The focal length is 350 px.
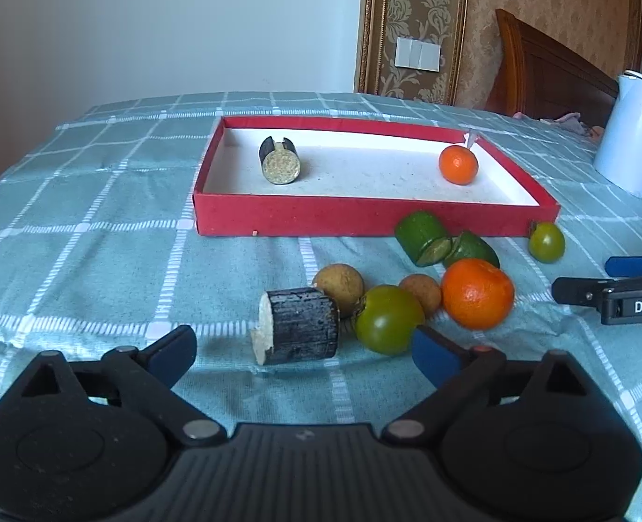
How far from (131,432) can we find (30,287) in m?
0.200

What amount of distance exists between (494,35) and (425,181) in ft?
3.858

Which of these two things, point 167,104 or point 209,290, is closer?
point 209,290

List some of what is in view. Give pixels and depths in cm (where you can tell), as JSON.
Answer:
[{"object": "green tomato", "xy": [386, 319], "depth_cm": 15.9}, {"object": "white kettle", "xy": [637, 134]}, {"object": "orange", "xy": [458, 165], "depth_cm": 33.2}, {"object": "red tray", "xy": [361, 228], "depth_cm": 24.7}, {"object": "dark cane stub", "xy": [279, 163], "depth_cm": 29.1}]

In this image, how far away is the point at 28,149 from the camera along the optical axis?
0.635 meters

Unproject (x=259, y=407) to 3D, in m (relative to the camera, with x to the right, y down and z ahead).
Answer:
(-0.026, 0.065, 0.143)

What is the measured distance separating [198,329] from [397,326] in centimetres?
10.2

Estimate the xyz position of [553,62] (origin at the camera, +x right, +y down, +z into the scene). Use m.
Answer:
(1.072, -0.872, 1.123)

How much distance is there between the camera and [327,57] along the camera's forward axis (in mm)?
864

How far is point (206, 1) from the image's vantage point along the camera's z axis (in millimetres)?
639

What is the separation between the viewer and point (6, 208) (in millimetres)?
246

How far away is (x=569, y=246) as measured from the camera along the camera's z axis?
0.278 m

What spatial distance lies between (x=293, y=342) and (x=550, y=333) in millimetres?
168

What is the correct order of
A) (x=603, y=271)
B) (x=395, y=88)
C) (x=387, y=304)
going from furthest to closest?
(x=395, y=88) > (x=603, y=271) > (x=387, y=304)

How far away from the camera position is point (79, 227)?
0.235m

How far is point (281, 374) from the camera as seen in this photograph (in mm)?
159

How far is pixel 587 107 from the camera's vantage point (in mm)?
1398

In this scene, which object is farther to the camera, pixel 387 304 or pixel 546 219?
pixel 546 219
